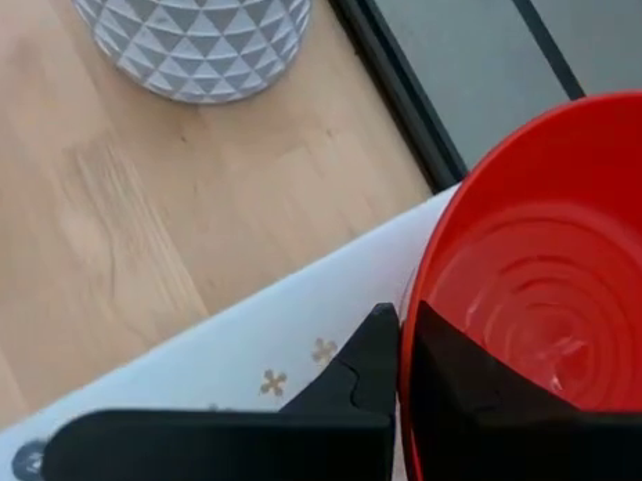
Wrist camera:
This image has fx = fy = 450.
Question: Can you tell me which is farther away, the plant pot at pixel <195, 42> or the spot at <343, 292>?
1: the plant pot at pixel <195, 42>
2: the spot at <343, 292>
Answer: 1: the plant pot at pixel <195, 42>

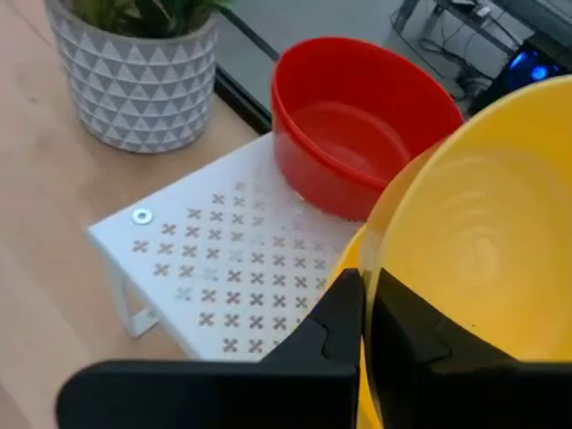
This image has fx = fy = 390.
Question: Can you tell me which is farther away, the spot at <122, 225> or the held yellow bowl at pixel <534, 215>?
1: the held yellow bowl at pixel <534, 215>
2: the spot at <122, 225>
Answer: 2: the spot at <122, 225>

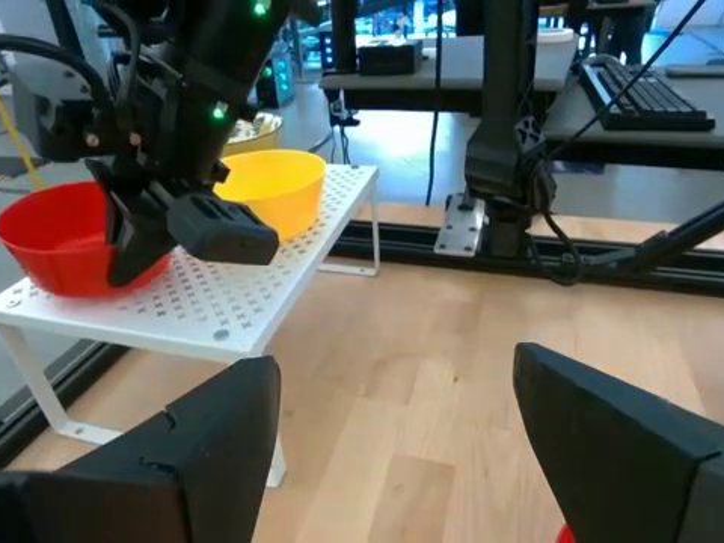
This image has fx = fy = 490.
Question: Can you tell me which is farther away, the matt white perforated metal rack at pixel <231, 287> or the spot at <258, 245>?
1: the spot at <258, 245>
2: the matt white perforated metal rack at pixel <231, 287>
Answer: 2: the matt white perforated metal rack at pixel <231, 287>

